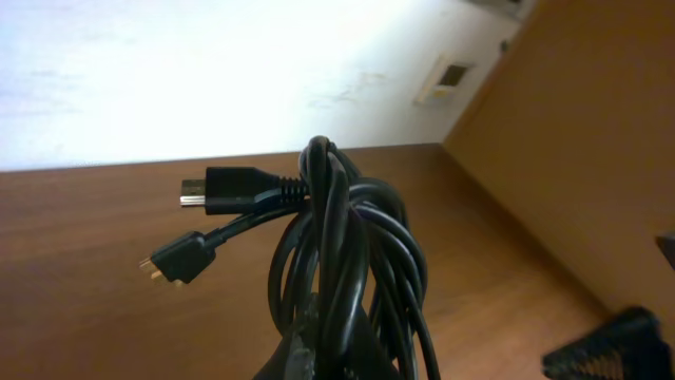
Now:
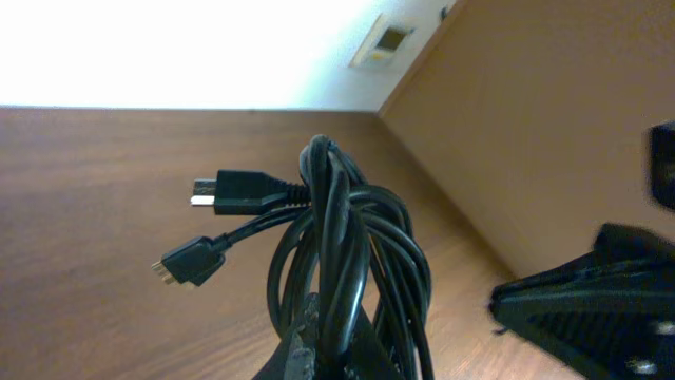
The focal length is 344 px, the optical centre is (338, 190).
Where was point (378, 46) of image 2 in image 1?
[440, 84]
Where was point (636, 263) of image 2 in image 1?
moved
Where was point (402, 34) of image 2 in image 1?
[463, 69]
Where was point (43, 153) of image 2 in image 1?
[163, 200]
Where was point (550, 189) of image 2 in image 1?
[640, 215]
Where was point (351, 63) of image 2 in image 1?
[414, 101]
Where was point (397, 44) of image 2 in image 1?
[458, 79]
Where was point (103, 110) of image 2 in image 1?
[204, 160]
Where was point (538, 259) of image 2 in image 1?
[634, 292]
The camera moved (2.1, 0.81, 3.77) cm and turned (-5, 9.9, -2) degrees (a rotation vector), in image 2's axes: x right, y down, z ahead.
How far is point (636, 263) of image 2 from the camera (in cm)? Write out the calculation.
Same point in image 1: it moved, so can't triangulate
Depth by eye ≈ 15.5 cm
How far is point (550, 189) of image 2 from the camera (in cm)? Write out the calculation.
Same point in image 1: (640, 215)
Lens distortion: small
With the camera's turn undone = (640, 215) rotated by (5, -9.9, 2) degrees = (547, 192)
Parallax in x = 547 - 550 = -3 px, too small to triangulate
Depth by eye ≈ 77.0 cm
